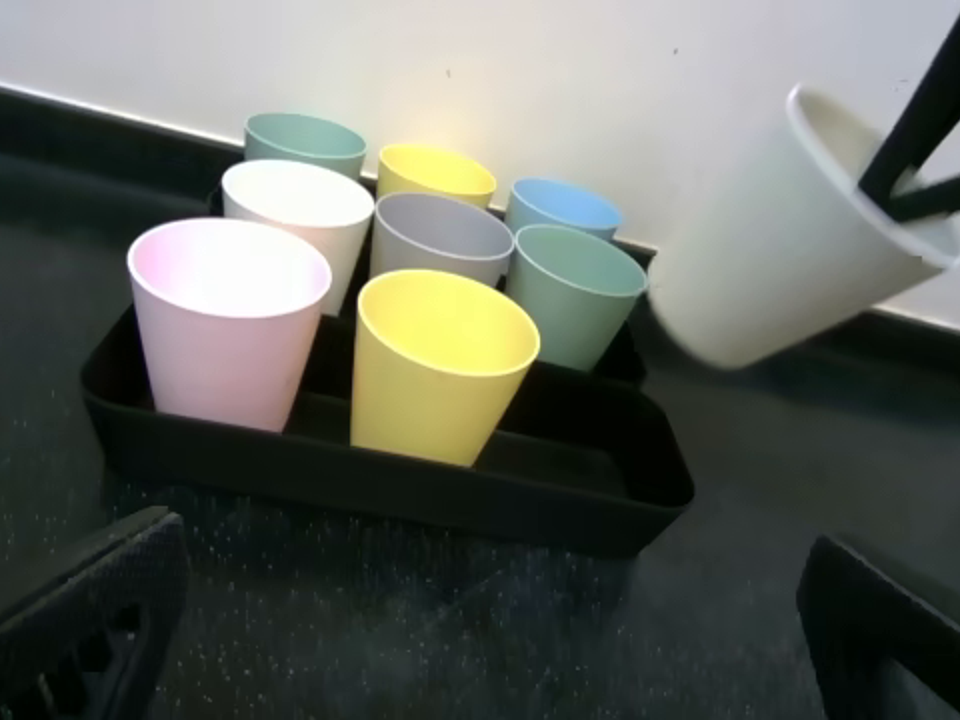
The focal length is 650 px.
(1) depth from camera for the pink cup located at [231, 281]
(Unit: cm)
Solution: 30.4 cm
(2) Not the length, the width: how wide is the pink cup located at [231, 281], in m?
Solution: 0.068 m
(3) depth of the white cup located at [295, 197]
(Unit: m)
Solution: 0.376 m
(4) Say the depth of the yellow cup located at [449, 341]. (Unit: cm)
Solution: 32.8 cm
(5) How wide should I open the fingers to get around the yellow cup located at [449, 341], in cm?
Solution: 7.0 cm
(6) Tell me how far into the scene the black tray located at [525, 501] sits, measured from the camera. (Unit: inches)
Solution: 11.8 in
